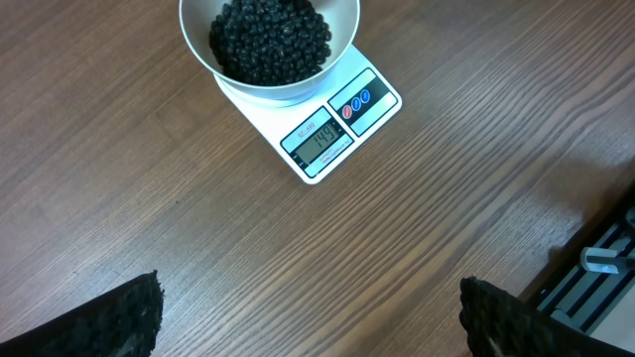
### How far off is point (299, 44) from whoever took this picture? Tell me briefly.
About 34.1 centimetres.

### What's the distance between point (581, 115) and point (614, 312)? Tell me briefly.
23.7 centimetres

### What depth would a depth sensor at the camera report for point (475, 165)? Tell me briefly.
It's 38.7 centimetres away.

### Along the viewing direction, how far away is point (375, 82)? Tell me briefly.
It's about 37.7 centimetres away.

